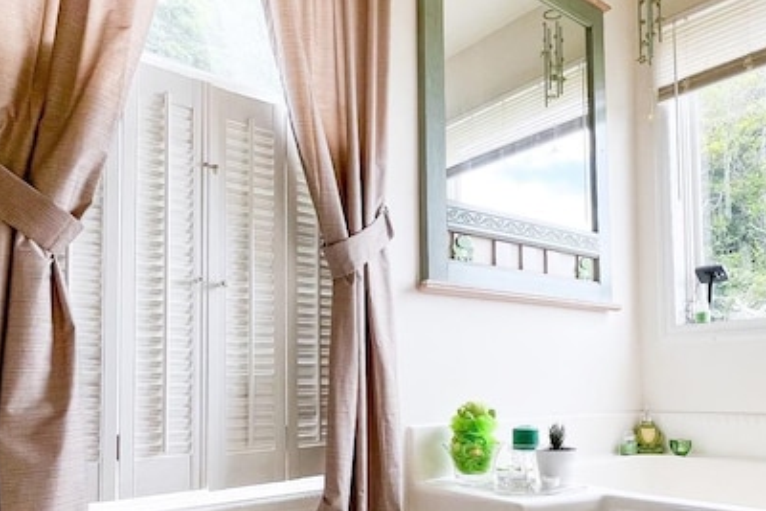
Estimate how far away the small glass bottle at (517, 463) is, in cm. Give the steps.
Edge pixels: (517, 426), (517, 493)
Real size: about 20.1 cm
Apparent size = 493 - 426 = 67 px
Focal length: about 660 px
Distance = focal length * real size / apparent size = 660 * 20.1 / 67 = 198.0 cm
